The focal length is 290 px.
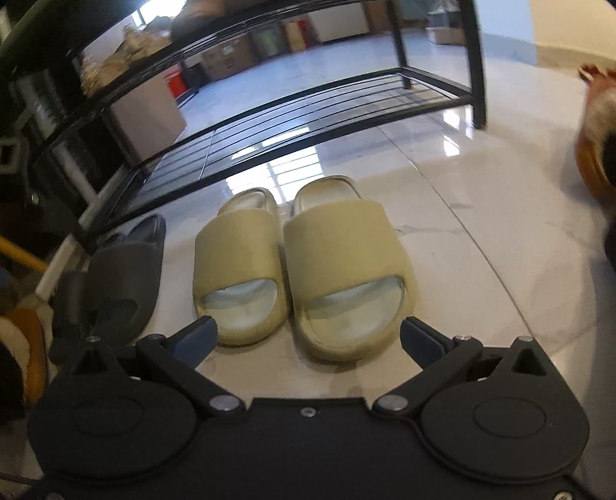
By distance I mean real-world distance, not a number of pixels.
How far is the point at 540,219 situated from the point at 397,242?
0.18 metres

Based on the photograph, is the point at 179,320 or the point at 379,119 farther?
the point at 379,119

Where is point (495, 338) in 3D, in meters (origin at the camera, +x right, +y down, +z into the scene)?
(0.141, 0.065, 0.179)

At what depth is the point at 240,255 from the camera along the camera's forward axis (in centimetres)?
25.8

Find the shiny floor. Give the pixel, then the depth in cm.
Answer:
(481, 238), 24.5 cm

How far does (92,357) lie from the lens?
0.07 meters

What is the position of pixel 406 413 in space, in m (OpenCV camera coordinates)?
(0.021, 0.034, 0.052)

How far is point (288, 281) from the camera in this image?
0.867ft

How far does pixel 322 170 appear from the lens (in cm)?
41.4

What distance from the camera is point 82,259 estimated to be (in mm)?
457

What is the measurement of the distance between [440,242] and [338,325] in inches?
5.04

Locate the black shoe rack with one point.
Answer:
[308, 100]

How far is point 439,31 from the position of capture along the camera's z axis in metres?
1.01

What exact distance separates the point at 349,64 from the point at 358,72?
0.22m

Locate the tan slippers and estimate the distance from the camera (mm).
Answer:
(303, 265), 230 mm

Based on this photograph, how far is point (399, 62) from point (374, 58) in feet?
2.12

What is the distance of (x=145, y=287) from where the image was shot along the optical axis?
1.028 ft

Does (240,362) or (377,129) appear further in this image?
(377,129)

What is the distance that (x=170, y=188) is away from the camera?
57.0 cm

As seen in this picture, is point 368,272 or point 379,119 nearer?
point 368,272
